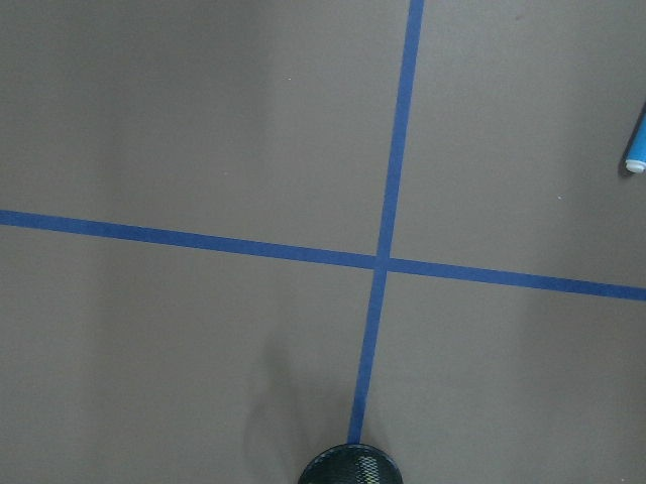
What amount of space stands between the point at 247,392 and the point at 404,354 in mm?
119

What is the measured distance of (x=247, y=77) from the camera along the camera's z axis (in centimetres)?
31.9

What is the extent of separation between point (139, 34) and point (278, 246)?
16.8 centimetres

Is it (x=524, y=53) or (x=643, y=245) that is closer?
(x=524, y=53)

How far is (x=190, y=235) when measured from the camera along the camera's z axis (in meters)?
0.33

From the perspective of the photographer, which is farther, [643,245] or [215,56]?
[643,245]

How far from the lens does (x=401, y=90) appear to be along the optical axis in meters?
0.33

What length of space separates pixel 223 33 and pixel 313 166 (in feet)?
0.35

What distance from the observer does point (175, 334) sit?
0.33 m

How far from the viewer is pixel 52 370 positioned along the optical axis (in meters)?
0.33

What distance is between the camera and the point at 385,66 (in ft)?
1.07

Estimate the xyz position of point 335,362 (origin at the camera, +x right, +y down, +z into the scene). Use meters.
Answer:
(0.009, 0.087, 0.345)

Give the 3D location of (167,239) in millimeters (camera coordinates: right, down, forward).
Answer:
(-108, -3, 325)

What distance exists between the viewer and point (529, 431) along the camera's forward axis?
36.6 centimetres

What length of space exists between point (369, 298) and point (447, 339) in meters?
0.07

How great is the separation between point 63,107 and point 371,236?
0.742 feet

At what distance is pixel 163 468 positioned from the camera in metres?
0.34

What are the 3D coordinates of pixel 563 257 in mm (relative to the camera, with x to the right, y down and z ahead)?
(181, 10, 353)

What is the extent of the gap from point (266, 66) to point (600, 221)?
0.27m

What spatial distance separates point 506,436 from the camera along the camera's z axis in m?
0.36

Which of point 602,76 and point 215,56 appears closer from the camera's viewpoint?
point 215,56
